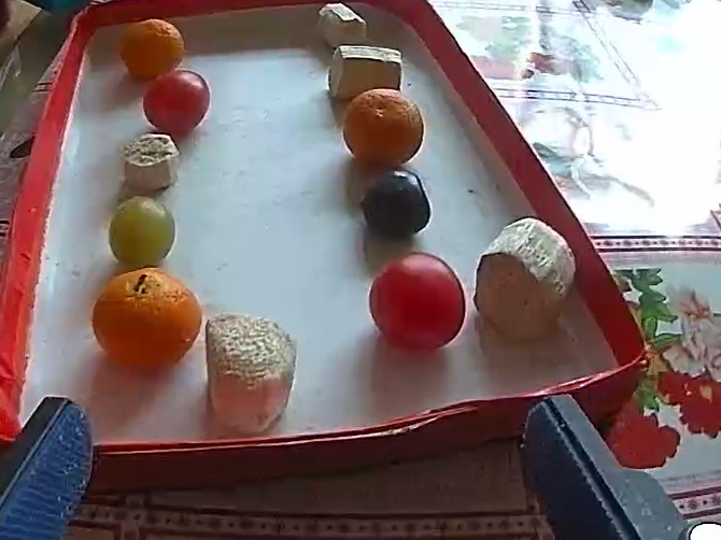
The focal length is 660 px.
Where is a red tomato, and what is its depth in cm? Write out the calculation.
Position in the image: (413, 295)
Edges: (396, 260), (439, 347)
Apparent size = sqrt((439 - 396)^2 + (347 - 260)^2) = 97 px
Actual size: about 3.2 cm
Depth = focal length * actual size / apparent size = 660 * 3.2 / 97 = 21.8 cm
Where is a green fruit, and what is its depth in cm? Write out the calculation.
Position in the image: (138, 232)
Edges: (109, 232), (174, 232)
Apparent size = 174 - 109 = 65 px
Actual size: about 2.5 cm
Depth = focal length * actual size / apparent size = 660 * 2.5 / 65 = 25.4 cm
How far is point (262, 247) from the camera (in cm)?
26.0
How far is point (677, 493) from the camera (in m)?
0.177
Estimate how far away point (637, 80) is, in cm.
37.4
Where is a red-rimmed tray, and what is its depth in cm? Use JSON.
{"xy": [264, 194], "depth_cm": 28.5}
